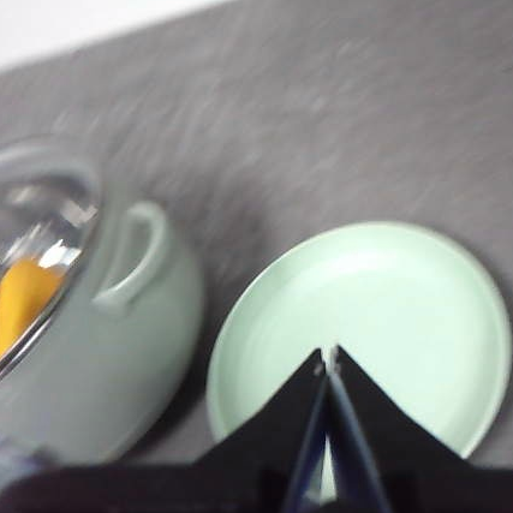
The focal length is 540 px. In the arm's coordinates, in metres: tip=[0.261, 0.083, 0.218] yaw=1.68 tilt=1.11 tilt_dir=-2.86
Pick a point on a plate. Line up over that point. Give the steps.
Plate: at (392, 318)
Spot straight below the gripper: below the picture
Gap right in the picture: about -0.021 m
Gap up in the picture: about 0.145 m
Picture right, in the arm's axes = (cos(yaw), sin(yaw)) = (cos(1.68), sin(1.68)) = (-0.109, 0.994)
Picture up, in the arm's axes = (-sin(yaw), cos(yaw)) = (-0.994, -0.109)
Move = gap right * picture right + gap up * picture up = -0.021 * (-0.109, 0.994) + 0.145 * (-0.994, -0.109) = (-0.142, -0.037) m
Goal = tip + move = (0.261, 0.083) + (-0.142, -0.037) = (0.119, 0.046) m
Distance to move = sqrt((-0.142)^2 + (-0.037)^2) = 0.147 m
Already lined up (within 0.02 m)? 0.147 >= 0.02, so no
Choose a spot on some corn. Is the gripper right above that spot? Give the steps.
Corn: at (23, 308)
Spot straight below the gripper: below the picture
Gap right in the picture: about -0.278 m
Gap up in the picture: about 0.163 m
Picture right, in the arm's axes = (cos(yaw), sin(yaw)) = (cos(1.68), sin(1.68)) = (-0.109, 0.994)
Picture up, in the arm's axes = (-sin(yaw), cos(yaw)) = (-0.994, -0.109)
Move = gap right * picture right + gap up * picture up = -0.278 * (-0.109, 0.994) + 0.163 * (-0.994, -0.109) = (-0.132, -0.294) m
Goal = tip + move = (0.261, 0.083) + (-0.132, -0.294) = (0.129, -0.211) m
Distance to move = sqrt((-0.132)^2 + (-0.294)^2) = 0.322 m
Lined up (within 0.02 m)? 0.322 >= 0.02, so no
